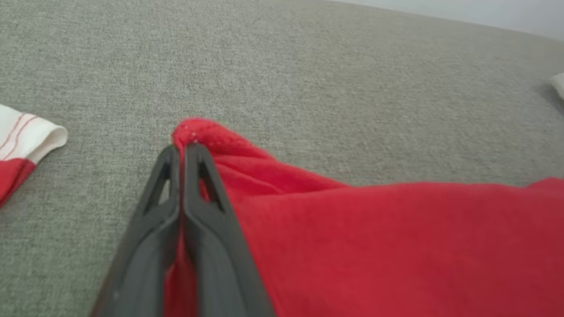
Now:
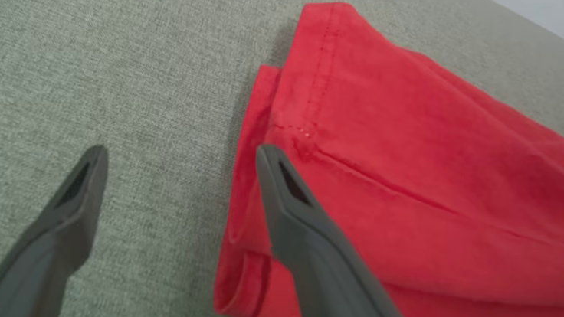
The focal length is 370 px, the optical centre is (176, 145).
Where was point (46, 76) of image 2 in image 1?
out of view
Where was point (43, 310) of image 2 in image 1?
on the gripper
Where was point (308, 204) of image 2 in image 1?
on the gripper
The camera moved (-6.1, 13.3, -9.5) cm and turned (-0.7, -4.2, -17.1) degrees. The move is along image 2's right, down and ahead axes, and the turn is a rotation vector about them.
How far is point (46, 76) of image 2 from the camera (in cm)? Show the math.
Match in image 1: out of view, so can't triangulate
Depth ≈ 13.0 cm
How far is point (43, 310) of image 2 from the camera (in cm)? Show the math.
Match in image 1: it moves with the camera, so can't triangulate
Depth ≈ 6.6 cm
